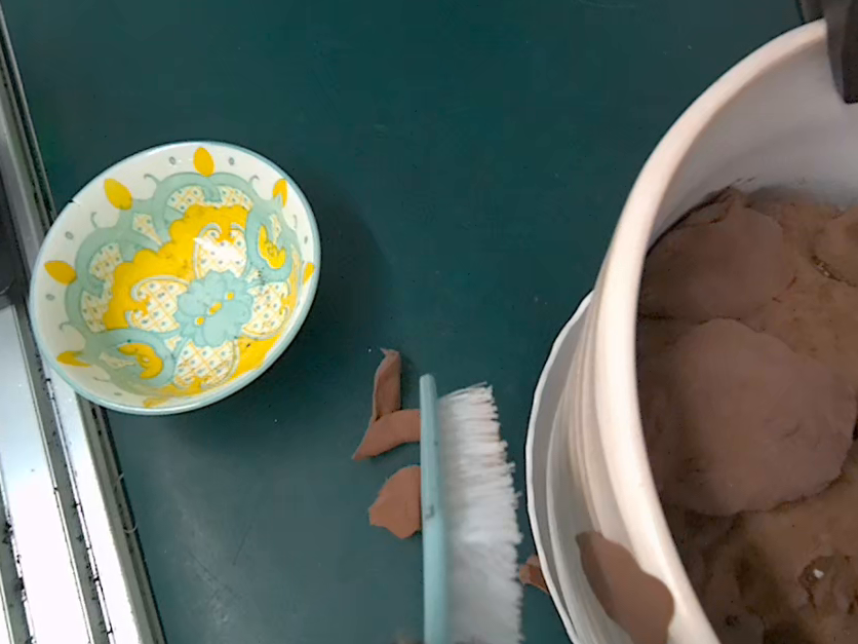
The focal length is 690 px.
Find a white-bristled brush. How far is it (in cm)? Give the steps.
Pixel: (462, 451)
Edge pixels: (422, 530), (518, 528)
Size in pixels = √((518 - 422)² + (530 - 528)²) = 96 px
Actual size ≈ 1.5 cm
Distance from the camera = focal length · actual size / size in pixels = 690 · 1.5 / 96 = 10.8 cm
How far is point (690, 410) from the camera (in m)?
0.198
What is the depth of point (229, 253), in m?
0.361
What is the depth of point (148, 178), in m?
0.340
